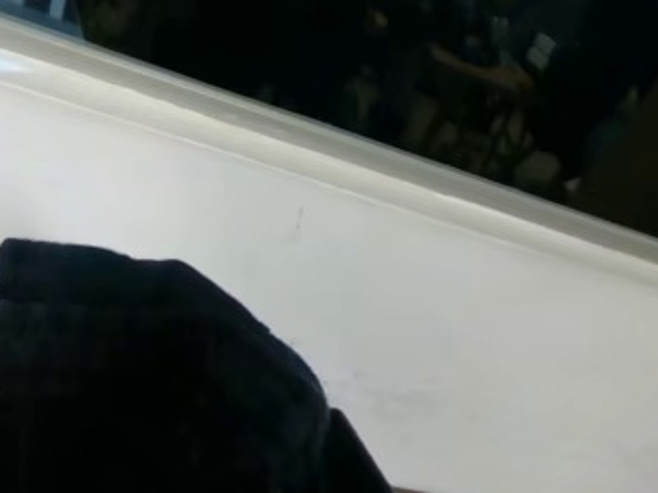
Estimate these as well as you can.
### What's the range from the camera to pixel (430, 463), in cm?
71.7 cm

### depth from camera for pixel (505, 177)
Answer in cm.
59.0 cm

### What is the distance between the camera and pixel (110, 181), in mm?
472 mm

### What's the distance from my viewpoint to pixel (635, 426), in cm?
71.4 cm

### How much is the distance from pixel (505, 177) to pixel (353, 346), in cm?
21.3 cm

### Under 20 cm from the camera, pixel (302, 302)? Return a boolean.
false

